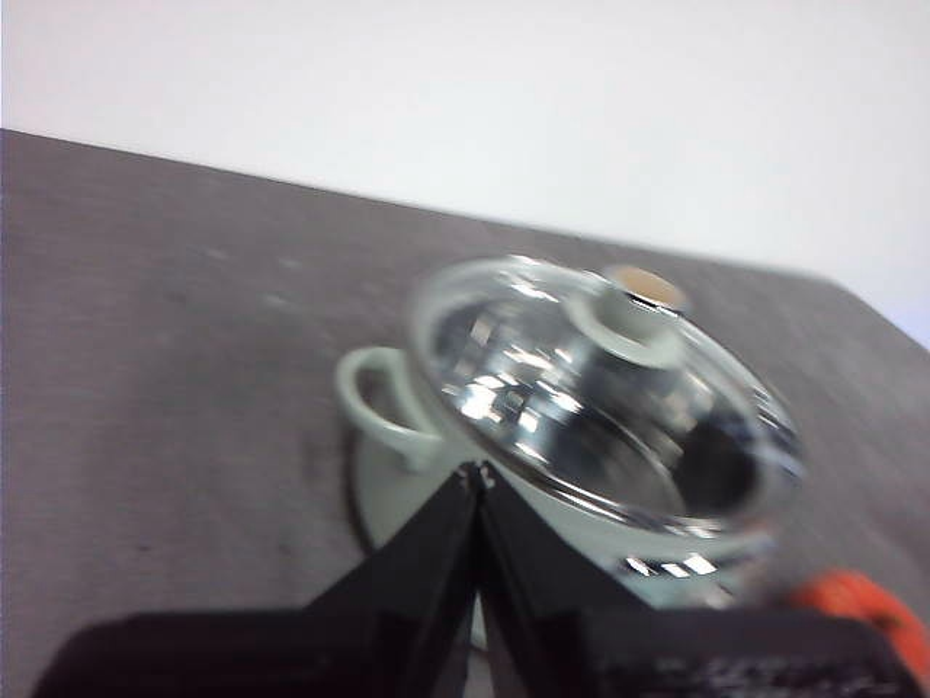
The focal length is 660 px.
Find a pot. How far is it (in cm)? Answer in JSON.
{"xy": [654, 451], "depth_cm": 47.6}
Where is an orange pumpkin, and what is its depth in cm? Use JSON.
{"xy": [840, 592], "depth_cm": 43.2}
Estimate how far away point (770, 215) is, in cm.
106.2
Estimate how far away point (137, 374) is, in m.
0.45
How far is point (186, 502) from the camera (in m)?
0.39
